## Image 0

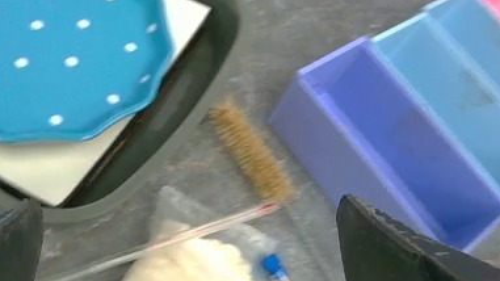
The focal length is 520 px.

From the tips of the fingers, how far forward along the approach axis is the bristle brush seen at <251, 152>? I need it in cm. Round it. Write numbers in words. seventeen centimetres
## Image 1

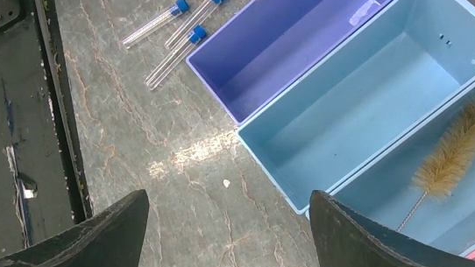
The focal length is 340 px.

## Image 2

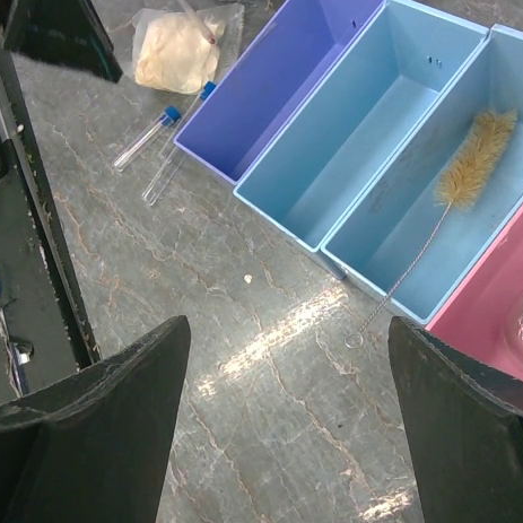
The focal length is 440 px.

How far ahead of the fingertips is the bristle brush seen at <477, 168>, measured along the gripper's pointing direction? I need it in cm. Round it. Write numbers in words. fourteen centimetres
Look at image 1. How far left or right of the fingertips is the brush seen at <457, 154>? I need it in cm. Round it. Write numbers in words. right: sixteen centimetres
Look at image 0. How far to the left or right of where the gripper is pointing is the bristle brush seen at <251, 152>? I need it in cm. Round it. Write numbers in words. right: five centimetres
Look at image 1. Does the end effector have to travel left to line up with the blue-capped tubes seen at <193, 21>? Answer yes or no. yes
